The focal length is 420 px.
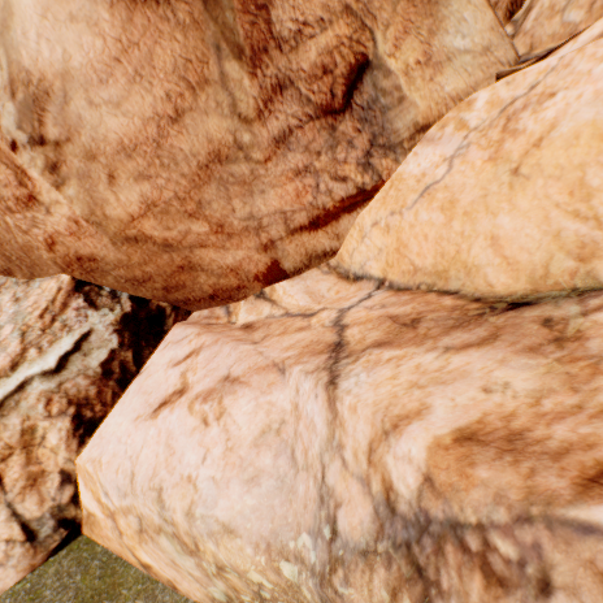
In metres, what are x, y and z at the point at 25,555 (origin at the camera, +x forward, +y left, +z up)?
(5.67, 4.12, -3.80)

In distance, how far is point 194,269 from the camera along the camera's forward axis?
23.5 ft

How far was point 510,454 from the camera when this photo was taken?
2318 millimetres

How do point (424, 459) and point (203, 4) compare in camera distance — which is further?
point (203, 4)

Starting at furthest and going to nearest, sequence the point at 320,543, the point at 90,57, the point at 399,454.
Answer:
1. the point at 90,57
2. the point at 320,543
3. the point at 399,454

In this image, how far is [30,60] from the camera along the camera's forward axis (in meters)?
5.25

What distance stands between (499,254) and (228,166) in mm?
3793

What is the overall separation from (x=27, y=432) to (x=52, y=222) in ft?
10.4

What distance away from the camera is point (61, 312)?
664 centimetres

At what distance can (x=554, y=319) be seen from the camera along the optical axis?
3559 millimetres

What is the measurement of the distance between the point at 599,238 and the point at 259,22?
485 cm

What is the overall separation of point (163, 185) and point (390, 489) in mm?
5129

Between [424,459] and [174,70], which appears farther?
[174,70]

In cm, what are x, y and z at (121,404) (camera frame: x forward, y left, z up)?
(654, 296, -172)

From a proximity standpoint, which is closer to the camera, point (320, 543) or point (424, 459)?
point (424, 459)

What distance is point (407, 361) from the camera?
12.9 feet

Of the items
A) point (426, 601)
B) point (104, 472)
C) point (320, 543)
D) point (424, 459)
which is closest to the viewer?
point (426, 601)

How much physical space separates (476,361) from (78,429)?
228 inches

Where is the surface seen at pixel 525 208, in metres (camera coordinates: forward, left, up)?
(4.75, -2.41, 0.97)

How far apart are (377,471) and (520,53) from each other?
8.10m

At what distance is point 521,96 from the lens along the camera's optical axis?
5.52 metres

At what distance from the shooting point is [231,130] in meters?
5.89

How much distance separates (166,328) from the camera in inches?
300
